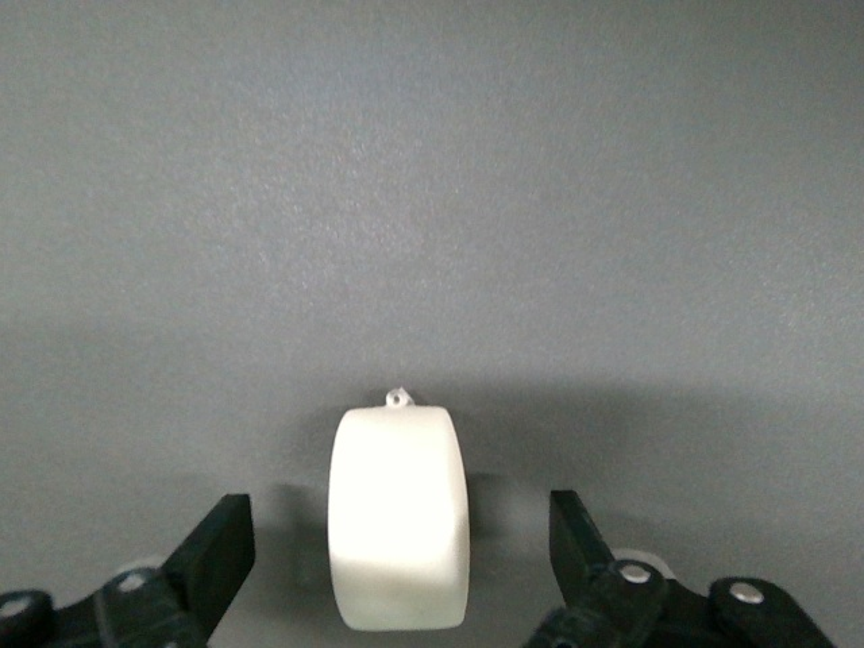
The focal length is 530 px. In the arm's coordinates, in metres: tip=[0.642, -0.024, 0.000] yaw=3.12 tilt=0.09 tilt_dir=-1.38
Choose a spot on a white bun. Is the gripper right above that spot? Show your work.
White bun: pixel (400, 520)
Spot straight below the gripper: (403, 527)
Error right in the image: about 0.002 m
Error up in the image: about 0.011 m
Image right, in the arm's axes = (cos(yaw), sin(yaw)) = (cos(3.12), sin(3.12)) = (-1.000, 0.022)
Image up, in the arm's axes = (-sin(yaw), cos(yaw)) = (-0.022, -1.000)
Move = error right * image right + error up * image up = 0.002 * (-1.000, 0.022) + 0.011 * (-0.022, -1.000) = (-0.002, -0.011) m
Goal = tip + move = (0.642, -0.024) + (-0.002, -0.011) = (0.640, -0.035) m
Distance to move = sqrt((-0.002)^2 + (-0.011)^2) = 0.011 m
Lined up (within 0.02 m)? 0.011 < 0.02, so yes
